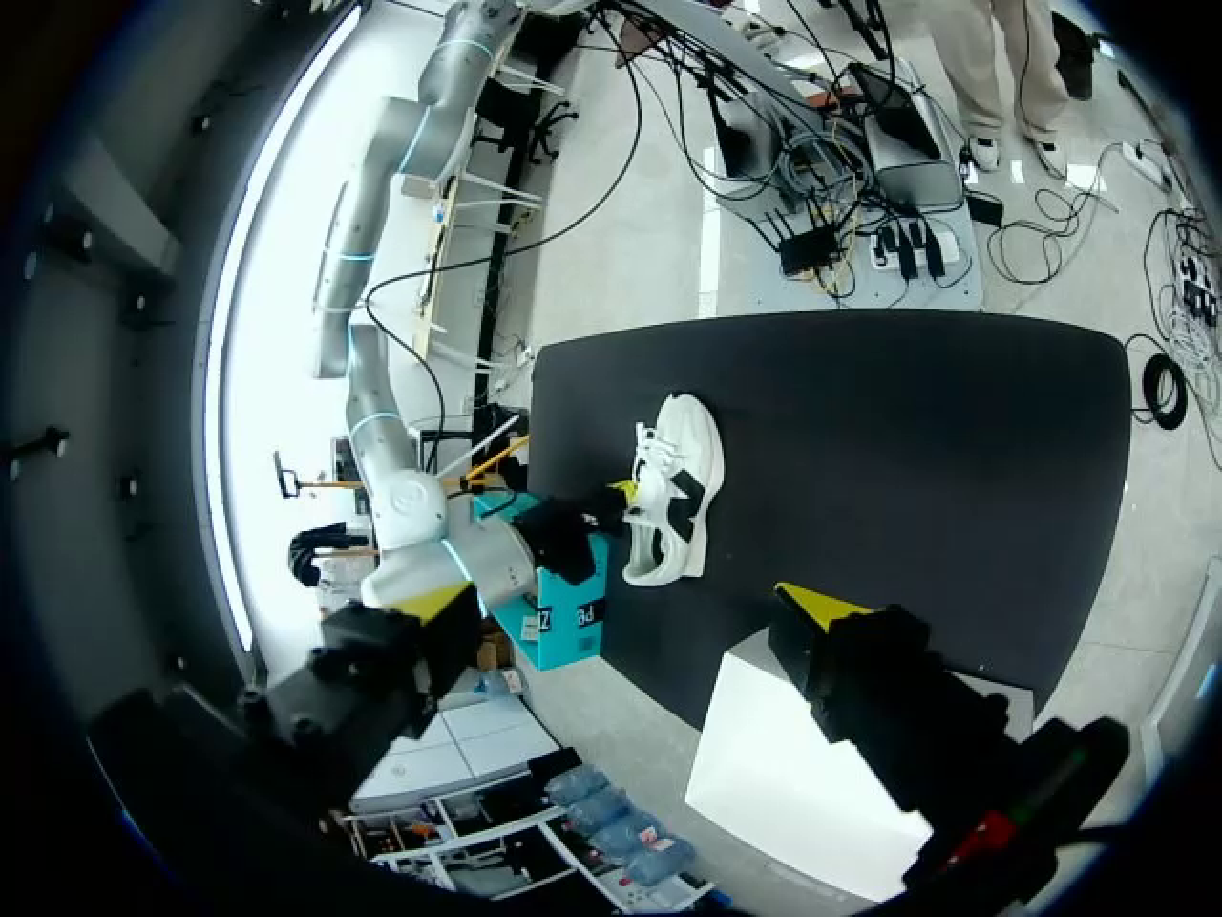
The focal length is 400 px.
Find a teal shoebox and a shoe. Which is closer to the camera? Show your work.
Teal shoebox: pixel (554, 625), depth ≈ 73.7 cm
Shoe: pixel (680, 463), depth ≈ 55.8 cm
Comparison: 55.8 < 73.7
Answer: shoe
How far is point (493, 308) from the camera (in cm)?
349.3
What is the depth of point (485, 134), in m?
2.687
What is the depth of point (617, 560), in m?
0.778
